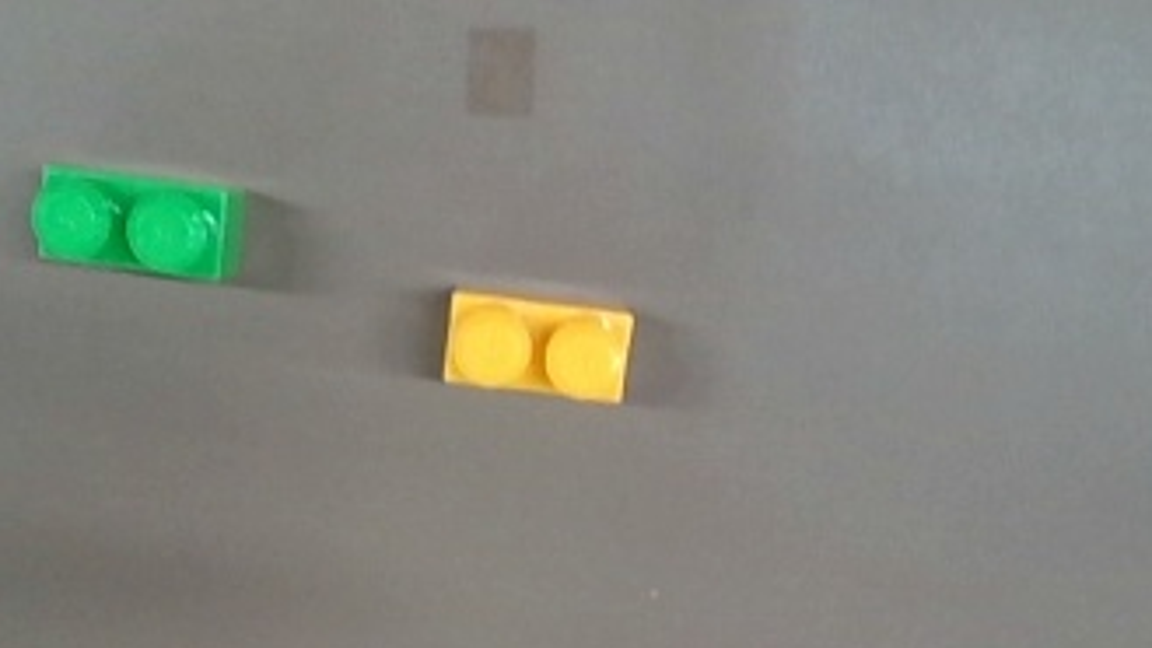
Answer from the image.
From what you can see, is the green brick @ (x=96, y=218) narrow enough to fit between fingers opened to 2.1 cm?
no
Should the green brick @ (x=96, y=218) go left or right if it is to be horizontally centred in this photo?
right
